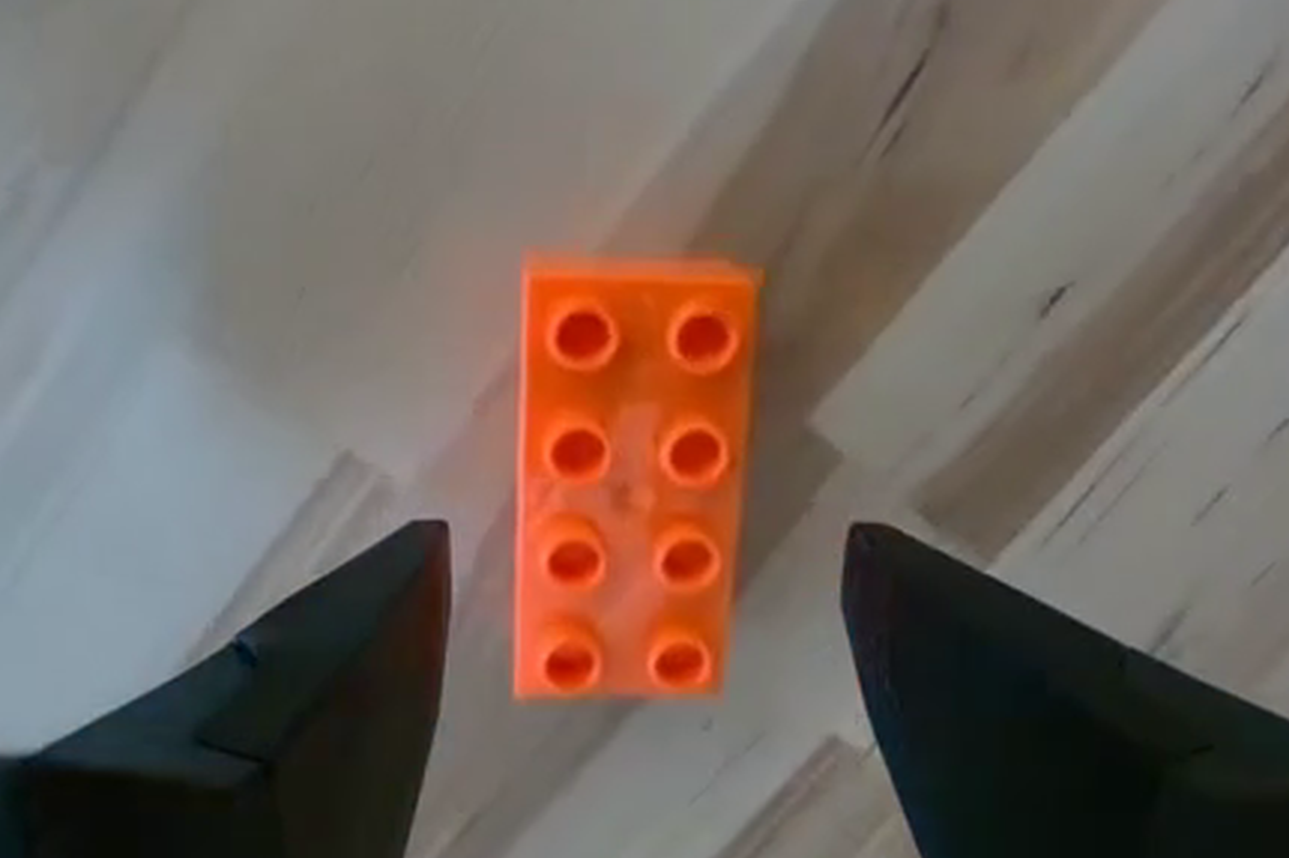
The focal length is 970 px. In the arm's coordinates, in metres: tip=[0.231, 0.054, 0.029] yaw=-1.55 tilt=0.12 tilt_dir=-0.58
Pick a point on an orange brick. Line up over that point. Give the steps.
Orange brick: pixel (632, 482)
Going straight down, the gripper lands at: (634, 492)
Gap right in the picture ≈ -0.001 m
Gap up in the picture ≈ 0.001 m
Picture right, in the arm's axes = (cos(yaw), sin(yaw)) = (cos(-1.55), sin(-1.55)) = (0.021, -1.000)
Picture up, in the arm's axes = (-sin(yaw), cos(yaw)) = (1.000, 0.021)
Move = gap right × picture right + gap up × picture up = -0.001 × (0.021, -1.000) + 0.001 × (1.000, 0.021) = (0.001, 0.001) m
Goal = tip + move = (0.231, 0.054) + (0.001, 0.001) = (0.232, 0.055) m
Length of the move = √(0.001² + 0.001²) = 0.001 m
Lined up already (within 0.02 m)? 0.001 < 0.02, so yes
